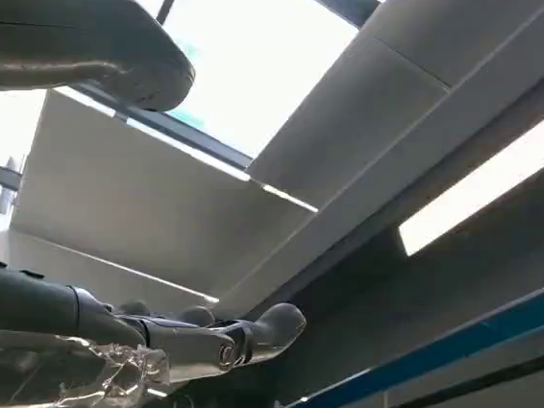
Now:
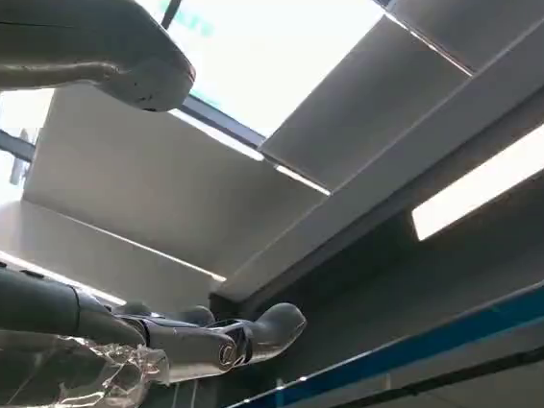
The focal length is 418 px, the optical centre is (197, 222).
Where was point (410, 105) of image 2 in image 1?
[392, 121]
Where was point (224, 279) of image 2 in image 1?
[217, 300]
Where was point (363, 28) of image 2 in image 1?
[341, 48]
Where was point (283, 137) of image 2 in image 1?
[268, 157]
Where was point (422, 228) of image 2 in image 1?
[410, 244]
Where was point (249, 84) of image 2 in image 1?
[232, 105]
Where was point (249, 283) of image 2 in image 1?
[242, 302]
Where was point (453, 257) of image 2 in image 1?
[443, 270]
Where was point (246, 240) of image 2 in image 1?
[237, 260]
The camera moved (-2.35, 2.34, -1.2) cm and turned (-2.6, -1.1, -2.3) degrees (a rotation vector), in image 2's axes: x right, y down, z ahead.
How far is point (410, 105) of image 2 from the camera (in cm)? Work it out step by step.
Match in image 1: (392, 121)
Lens distortion: small
Without the rotation = (392, 121) rotated by (2.6, 1.1, 2.3) degrees = (409, 108)
Shift in y = 108 - 105 = 3 px, too small to triangulate
Depth ≈ 263.0 cm
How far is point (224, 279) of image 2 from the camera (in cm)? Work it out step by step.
Match in image 1: (217, 300)
Lens distortion: small
Without the rotation = (217, 300) rotated by (2.6, 1.1, 2.3) degrees = (222, 281)
Shift in x = 222 - 224 = -2 px, too small to triangulate
Depth ≈ 408.0 cm
